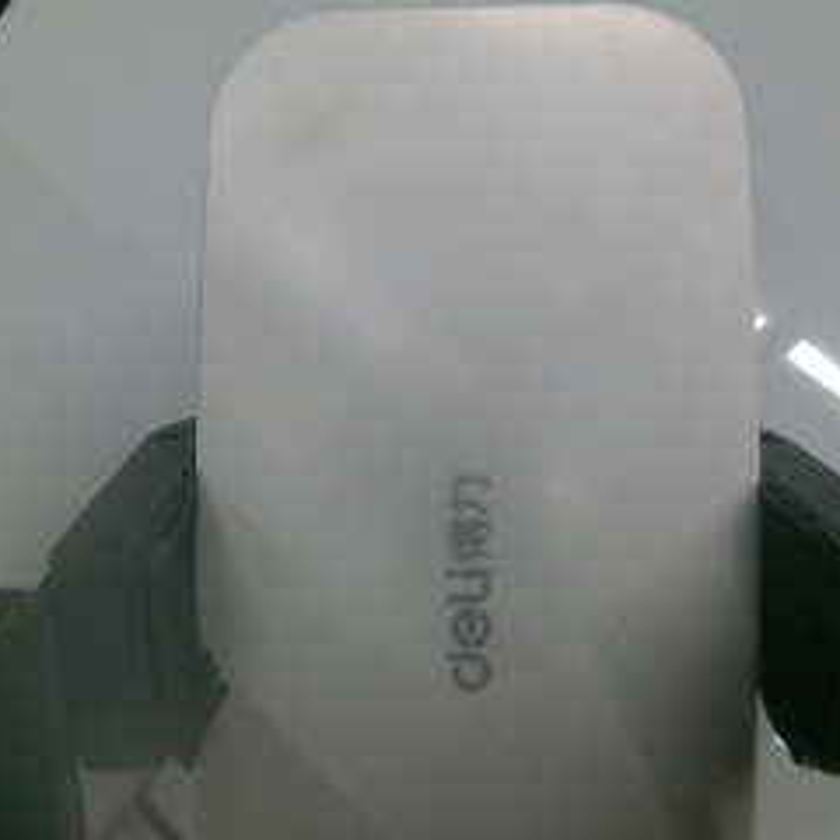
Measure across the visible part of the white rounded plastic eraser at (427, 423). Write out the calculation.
True span: about 5.6 cm
Opposite edges: (197, 423), (757, 423)
Apparent span = 757 - 197 = 560 px
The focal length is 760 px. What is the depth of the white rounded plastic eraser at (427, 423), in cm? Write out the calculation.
Depth = focal length * true span / apparent span = 760 * 5.6 / 560 = 7.6 cm
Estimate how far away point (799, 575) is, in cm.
7.1
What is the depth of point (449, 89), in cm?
7.8
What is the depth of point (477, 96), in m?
0.08
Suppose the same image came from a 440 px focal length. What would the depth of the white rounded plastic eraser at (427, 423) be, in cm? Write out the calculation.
Depth = focal length * true span / apparent span = 440 * 5.6 / 560 = 4.4 cm
